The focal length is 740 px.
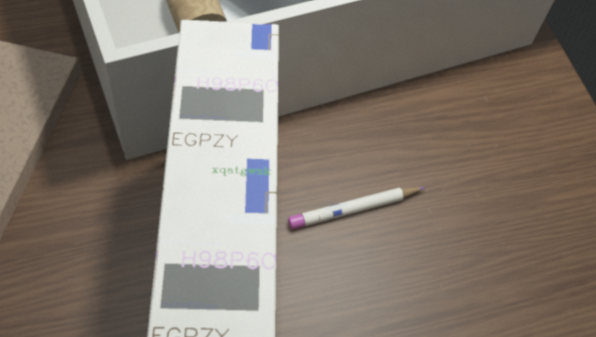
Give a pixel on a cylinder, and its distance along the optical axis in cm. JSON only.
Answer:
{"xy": [194, 1], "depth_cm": 56.6}

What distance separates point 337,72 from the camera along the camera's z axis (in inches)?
23.48

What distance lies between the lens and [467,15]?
60.1 centimetres

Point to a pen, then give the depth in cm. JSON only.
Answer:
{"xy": [350, 207], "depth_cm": 56.7}

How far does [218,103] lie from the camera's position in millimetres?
434

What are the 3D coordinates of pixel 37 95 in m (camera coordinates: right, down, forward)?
(-0.206, -0.058, 0.584)

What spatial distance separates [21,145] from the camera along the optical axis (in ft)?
1.83

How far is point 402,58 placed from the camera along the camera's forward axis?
0.62 metres

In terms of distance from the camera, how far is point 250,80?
0.45 metres

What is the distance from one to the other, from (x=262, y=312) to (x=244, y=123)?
115 mm

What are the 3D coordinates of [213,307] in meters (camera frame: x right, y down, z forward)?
(-0.042, 0.069, 0.369)

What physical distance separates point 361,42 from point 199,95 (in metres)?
0.18

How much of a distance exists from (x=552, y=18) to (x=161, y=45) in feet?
4.12

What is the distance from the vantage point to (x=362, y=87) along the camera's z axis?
63.0cm

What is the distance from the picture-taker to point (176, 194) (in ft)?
1.31
